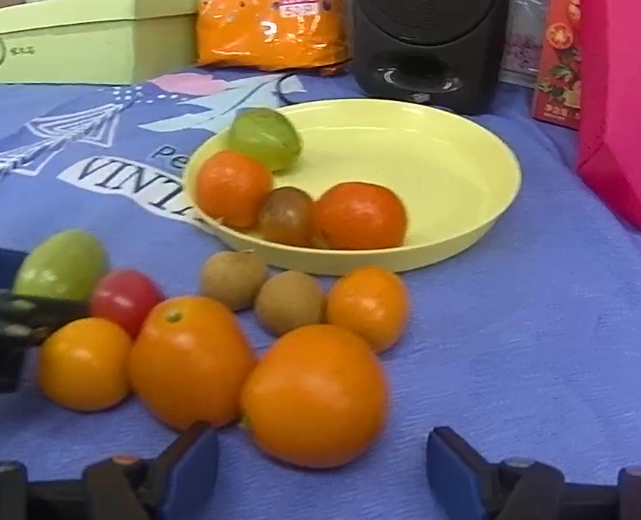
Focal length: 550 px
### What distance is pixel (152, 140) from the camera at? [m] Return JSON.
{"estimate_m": 0.388}

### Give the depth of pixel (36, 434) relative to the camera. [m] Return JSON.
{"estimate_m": 0.169}

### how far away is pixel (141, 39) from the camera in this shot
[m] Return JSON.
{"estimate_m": 0.494}

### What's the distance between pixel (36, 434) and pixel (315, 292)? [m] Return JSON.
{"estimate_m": 0.118}

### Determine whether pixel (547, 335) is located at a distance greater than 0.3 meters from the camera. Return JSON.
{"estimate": false}

